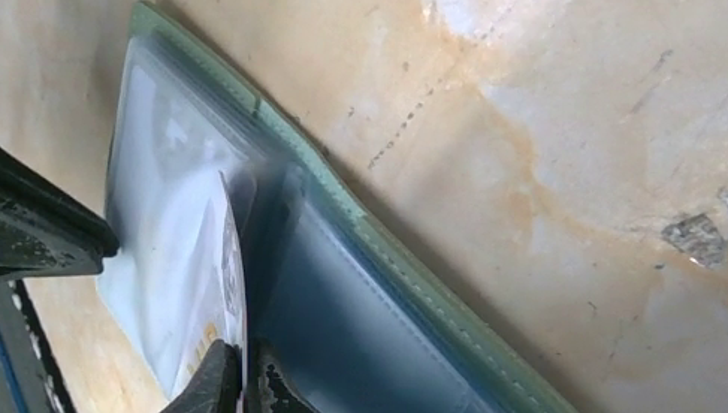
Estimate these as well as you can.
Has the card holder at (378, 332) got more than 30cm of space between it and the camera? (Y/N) N.
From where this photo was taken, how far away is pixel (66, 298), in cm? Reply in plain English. The distance between the lens and pixel (66, 298) is 28.1cm.
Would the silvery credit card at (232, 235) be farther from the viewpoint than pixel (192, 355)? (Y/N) N.
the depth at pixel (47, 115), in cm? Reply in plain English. The range from the camera to pixel (47, 115) is 26.4cm.
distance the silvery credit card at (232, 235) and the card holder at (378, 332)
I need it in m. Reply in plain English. distance from the silvery credit card at (232, 235) to the card holder at (378, 332) is roughly 0.041m
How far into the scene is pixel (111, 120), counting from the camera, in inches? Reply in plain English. Measured from the camera, pixel (111, 120) is 8.6in away.
